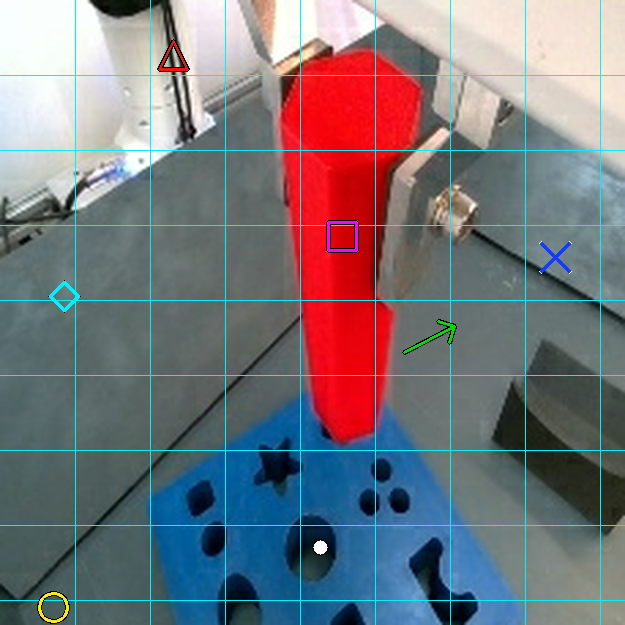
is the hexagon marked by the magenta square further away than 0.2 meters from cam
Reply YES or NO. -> NO
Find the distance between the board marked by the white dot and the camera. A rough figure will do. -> 0.40 meters
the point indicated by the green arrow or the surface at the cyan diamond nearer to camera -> the surface at the cyan diamond
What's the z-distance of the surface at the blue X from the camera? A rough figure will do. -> 0.57 meters
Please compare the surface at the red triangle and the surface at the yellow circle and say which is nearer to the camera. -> the surface at the yellow circle
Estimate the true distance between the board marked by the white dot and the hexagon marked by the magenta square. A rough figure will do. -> 0.32 meters
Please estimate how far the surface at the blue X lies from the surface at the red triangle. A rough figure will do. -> 0.54 meters
